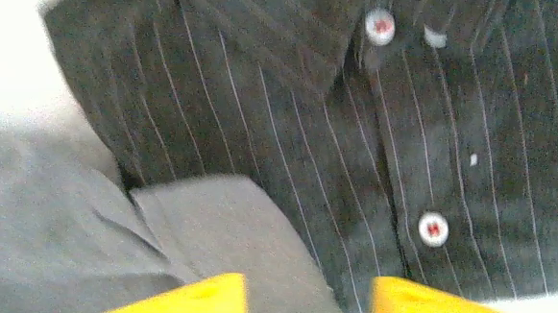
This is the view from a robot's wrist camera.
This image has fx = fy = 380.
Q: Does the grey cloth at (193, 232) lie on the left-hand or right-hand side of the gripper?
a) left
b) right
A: a
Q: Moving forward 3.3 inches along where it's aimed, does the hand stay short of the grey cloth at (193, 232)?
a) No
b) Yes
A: a
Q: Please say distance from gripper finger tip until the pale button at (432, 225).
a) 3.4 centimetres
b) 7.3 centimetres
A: b
